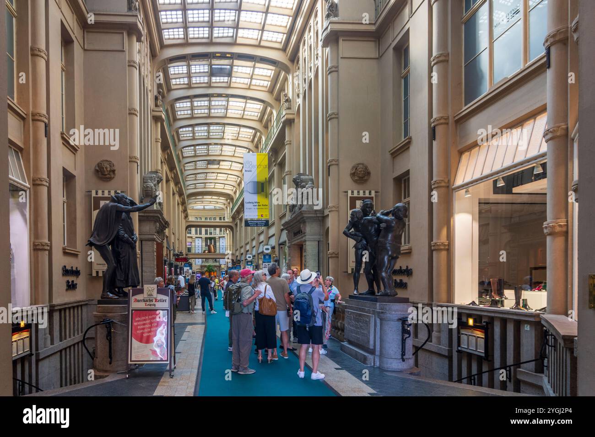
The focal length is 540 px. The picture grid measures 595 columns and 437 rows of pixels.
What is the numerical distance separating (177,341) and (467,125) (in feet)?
27.6

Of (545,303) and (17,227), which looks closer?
(545,303)

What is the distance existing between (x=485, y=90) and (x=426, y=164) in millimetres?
2502

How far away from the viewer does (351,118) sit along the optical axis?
18.2 m

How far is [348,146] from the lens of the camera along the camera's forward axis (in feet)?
59.5

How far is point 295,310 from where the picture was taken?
856 centimetres

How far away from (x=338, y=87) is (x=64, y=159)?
30.4ft

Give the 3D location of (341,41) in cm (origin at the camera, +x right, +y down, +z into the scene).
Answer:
(151, -606, 1839)

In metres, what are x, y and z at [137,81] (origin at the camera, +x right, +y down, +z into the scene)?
(-5.27, -4.50, 17.64)

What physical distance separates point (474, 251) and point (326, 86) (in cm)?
1080

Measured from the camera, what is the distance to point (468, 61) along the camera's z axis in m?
12.2

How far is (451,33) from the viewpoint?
12.6 m

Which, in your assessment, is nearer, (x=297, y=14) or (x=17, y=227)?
(x=17, y=227)

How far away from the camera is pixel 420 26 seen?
1400 cm

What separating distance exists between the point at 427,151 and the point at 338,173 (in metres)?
5.15

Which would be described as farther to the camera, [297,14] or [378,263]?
[297,14]

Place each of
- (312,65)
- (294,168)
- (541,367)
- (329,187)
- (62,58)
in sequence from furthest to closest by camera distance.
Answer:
(294,168)
(312,65)
(329,187)
(62,58)
(541,367)

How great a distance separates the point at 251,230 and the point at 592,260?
4639cm

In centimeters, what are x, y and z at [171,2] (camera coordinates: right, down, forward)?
(-551, -947, 2348)

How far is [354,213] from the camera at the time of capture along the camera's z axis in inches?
428

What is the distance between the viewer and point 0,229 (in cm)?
446

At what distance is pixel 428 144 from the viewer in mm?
13242

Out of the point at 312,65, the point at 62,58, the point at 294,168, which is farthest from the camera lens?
the point at 294,168
